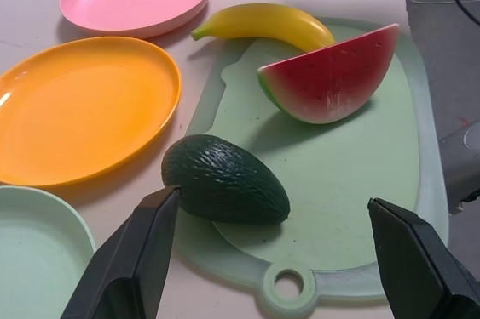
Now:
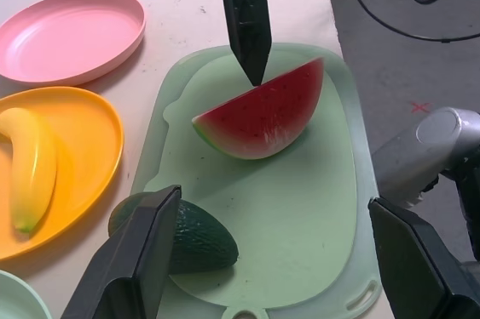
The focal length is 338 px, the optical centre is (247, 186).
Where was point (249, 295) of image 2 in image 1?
[295, 255]
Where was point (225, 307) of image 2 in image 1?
[270, 263]
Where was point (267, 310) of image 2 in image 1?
[313, 271]
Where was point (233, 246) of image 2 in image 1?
[285, 201]
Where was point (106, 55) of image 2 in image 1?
[170, 14]
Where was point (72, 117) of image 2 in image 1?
[131, 67]
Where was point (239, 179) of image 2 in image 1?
[294, 142]
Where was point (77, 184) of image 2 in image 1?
[130, 129]
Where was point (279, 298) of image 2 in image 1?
[327, 262]
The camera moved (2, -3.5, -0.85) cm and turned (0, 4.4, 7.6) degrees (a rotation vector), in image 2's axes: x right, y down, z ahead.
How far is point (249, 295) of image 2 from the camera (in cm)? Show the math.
Match in image 1: (295, 255)
Lens distortion: small
Corrected for the turn = (295, 255) rotated by (0, -4.4, -7.6) degrees = (277, 249)
Shift in y = 249 - 295 = -46 px
Pixels from centre = 249 - 186 = 63 px
Depth = (focal length · move down - pixels from centre · move ahead) / shift = (338 · (-3.5) - 63 · (-0.85)) / (-46) = (-1183 - (-53.55)) / (-46) = -1129.45 / (-46) = 24.6 cm
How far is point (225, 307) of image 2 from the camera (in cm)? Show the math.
Match in image 1: (270, 263)
Lens distortion: small
Corrected for the turn = (270, 263) rotated by (0, -4.4, -7.6) degrees = (254, 261)
Shift in y = 261 - 307 = -46 px
Pixels from centre = 261 - 186 = 75 px
Depth = (focal length · move down - pixels from centre · move ahead) / shift = (338 · (-3.5) - 75 · (-0.85)) / (-46) = (-1183 - (-63.75)) / (-46) = -1119.25 / (-46) = 24.3 cm
